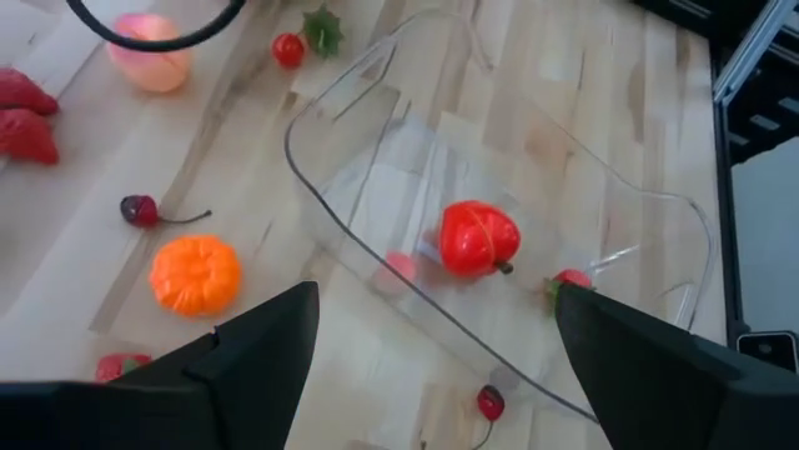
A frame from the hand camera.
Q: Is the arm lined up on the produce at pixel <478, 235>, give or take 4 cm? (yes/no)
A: no
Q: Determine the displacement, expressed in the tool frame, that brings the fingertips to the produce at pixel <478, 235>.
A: right: 4.2 cm / down: 4.5 cm / forward: 16.8 cm
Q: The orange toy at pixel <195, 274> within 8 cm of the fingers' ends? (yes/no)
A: no
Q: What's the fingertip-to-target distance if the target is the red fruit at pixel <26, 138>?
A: 30.0 cm
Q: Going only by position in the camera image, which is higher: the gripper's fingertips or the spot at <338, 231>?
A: the spot at <338, 231>
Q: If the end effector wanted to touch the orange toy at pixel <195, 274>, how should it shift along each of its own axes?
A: left: 13.5 cm / down: 5.3 cm / forward: 12.1 cm
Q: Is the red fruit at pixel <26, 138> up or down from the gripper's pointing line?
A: up
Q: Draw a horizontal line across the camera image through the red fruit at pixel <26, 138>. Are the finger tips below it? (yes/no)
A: yes
